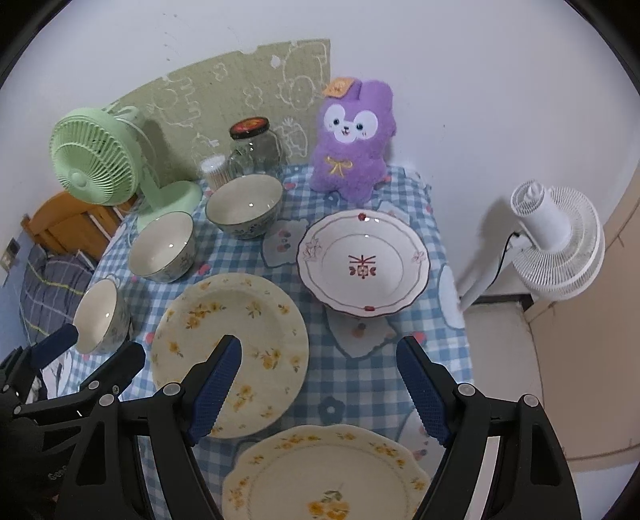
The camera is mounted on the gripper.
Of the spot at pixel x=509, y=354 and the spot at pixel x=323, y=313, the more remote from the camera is the spot at pixel x=509, y=354.
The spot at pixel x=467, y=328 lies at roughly 0.998m from the camera.
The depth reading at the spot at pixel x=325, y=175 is 0.399m.
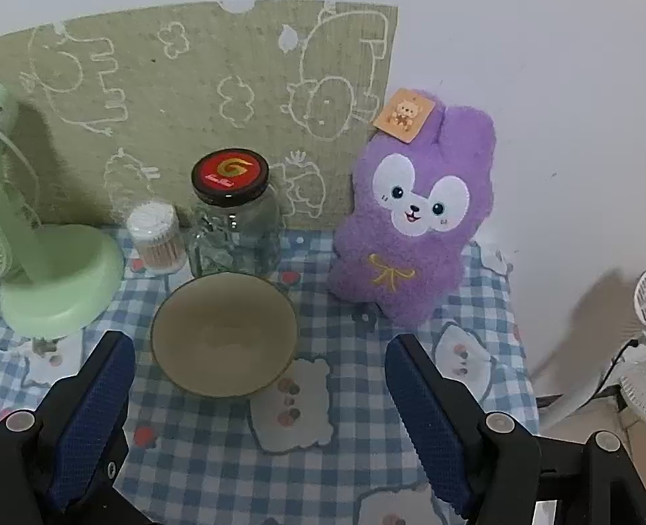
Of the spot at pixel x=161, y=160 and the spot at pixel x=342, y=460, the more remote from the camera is the spot at pixel x=161, y=160.
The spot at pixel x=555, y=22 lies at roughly 0.297m from the camera.
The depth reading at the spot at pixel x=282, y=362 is 0.320m.
